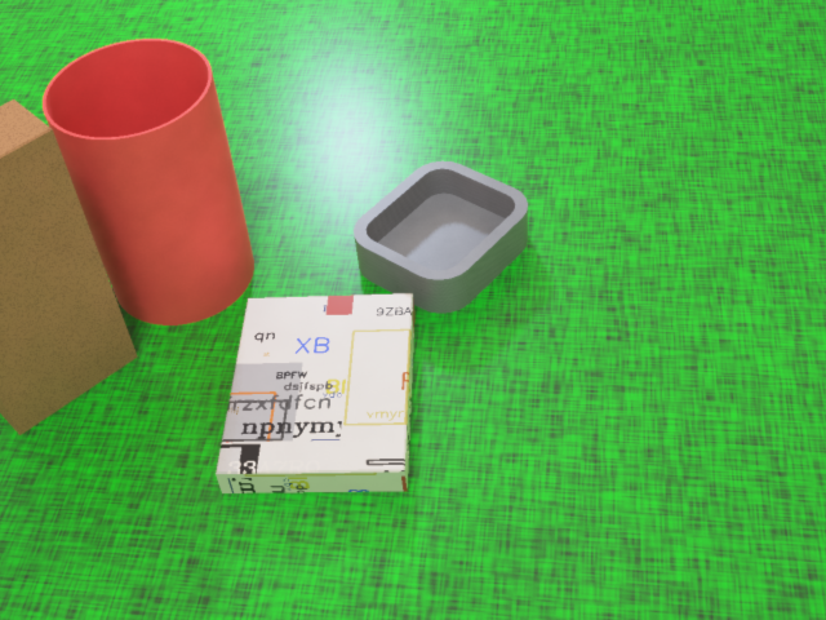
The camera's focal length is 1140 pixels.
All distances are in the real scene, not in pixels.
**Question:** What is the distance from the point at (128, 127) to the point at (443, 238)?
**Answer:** 18.2cm.

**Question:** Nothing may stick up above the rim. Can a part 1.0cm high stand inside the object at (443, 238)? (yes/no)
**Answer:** Yes.

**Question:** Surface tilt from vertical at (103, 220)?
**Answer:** 1°.

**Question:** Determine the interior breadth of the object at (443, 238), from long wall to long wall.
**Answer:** 6.0cm.

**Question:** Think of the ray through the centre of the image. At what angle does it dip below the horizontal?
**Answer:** 46°.

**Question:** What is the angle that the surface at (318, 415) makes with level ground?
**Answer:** 0°.

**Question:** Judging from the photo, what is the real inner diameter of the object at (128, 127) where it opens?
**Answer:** 8.0cm.

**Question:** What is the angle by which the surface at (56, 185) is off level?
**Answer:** 90°.

